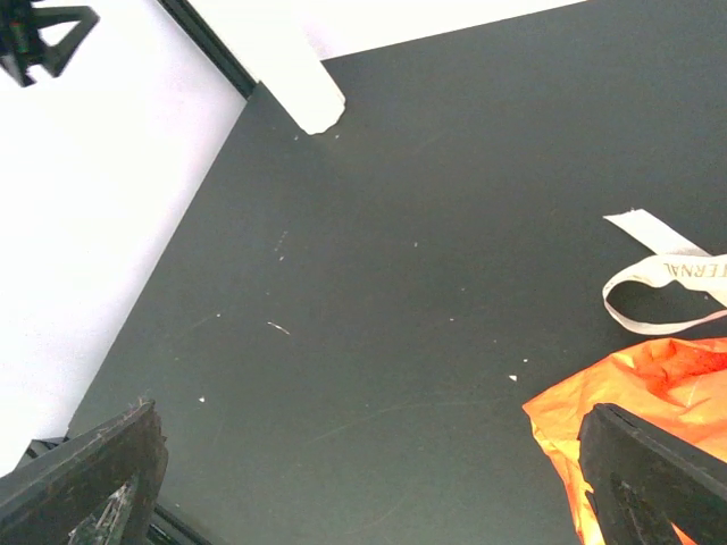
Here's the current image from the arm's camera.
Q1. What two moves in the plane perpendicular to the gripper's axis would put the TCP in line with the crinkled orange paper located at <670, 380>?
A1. right 192mm, down 111mm

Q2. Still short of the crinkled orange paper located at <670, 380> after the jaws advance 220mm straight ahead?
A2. nope

